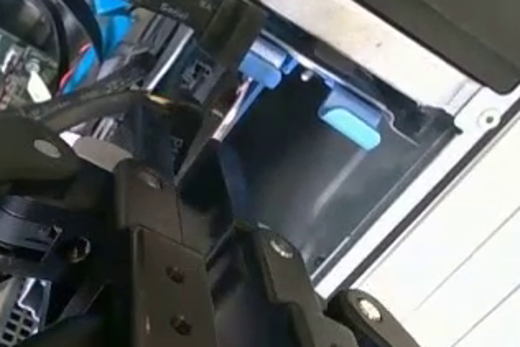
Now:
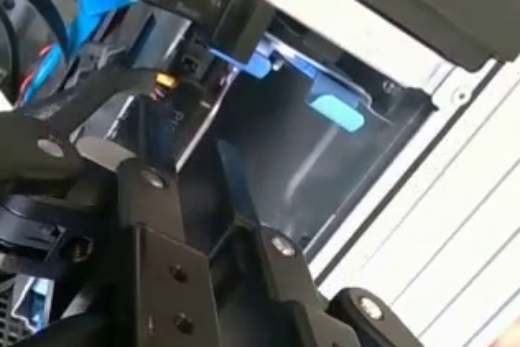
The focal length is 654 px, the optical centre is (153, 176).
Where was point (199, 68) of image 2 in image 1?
[211, 75]
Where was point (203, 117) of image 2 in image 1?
[215, 125]
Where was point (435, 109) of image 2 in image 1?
[458, 131]
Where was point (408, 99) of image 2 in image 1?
[439, 121]
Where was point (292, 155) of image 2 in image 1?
[325, 170]
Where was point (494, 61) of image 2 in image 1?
out of view
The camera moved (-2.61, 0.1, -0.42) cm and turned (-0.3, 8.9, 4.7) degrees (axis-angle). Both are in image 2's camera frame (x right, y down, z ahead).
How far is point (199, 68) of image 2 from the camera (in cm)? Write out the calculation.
Match in image 1: (211, 75)
Lens distortion: small
With the camera's turn undone = (211, 75) rotated by (0.3, -8.9, -4.7) degrees = (101, 71)
Disparity in x = 101 - 199 = -98 px
Pixels from centre = 101 - 153 = -52 px
Depth = (focal length * move right - pixels from centre * move ahead) / disparity = (654 * (-2.61) - (-52) * (-0.42)) / (-98) = (-1706.94 - 21.84) / (-98) = -1728.78 / (-98) = 17.6 cm
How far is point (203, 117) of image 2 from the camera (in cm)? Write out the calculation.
Match in image 1: (215, 125)
Lens distortion: small
With the camera's turn undone = (215, 125) rotated by (0.3, -8.9, -4.7) degrees = (109, 121)
Disparity in x = 109 - 203 = -94 px
Pixels from centre = 109 - 153 = -44 px
Depth = (focal length * move right - pixels from centre * move ahead) / disparity = (654 * (-2.61) - (-44) * (-0.42)) / (-94) = (-1706.94 - 18.48) / (-94) = -1725.42 / (-94) = 18.4 cm
